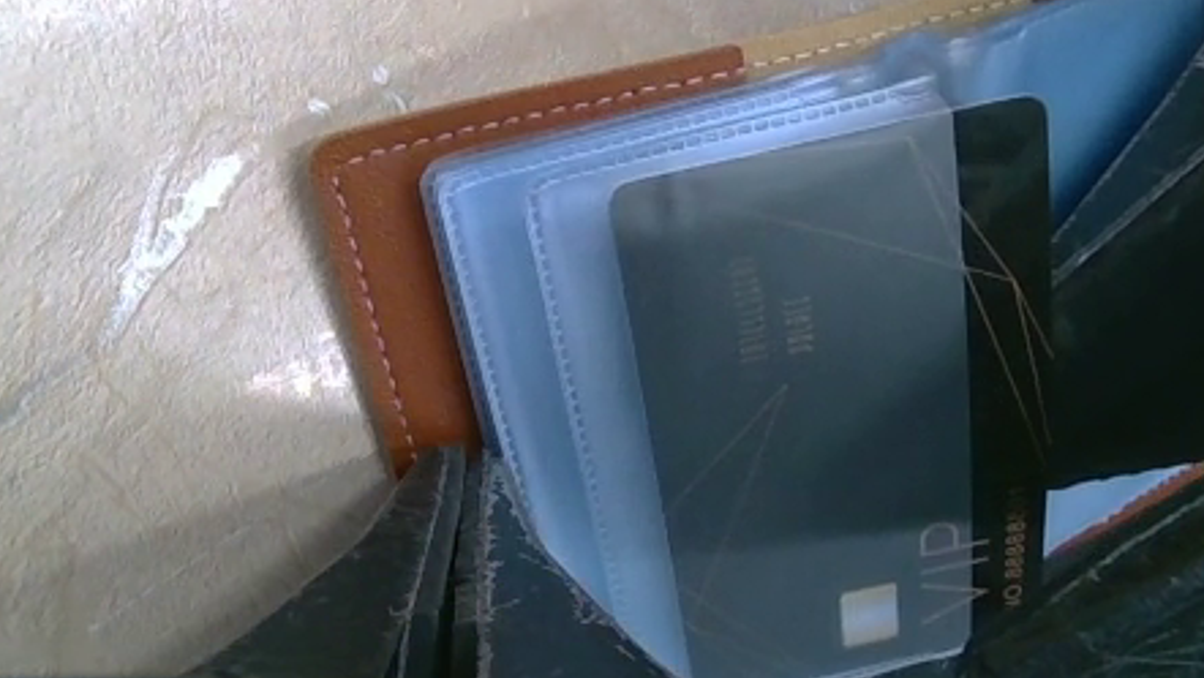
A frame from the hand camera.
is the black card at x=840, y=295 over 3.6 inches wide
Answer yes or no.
No.
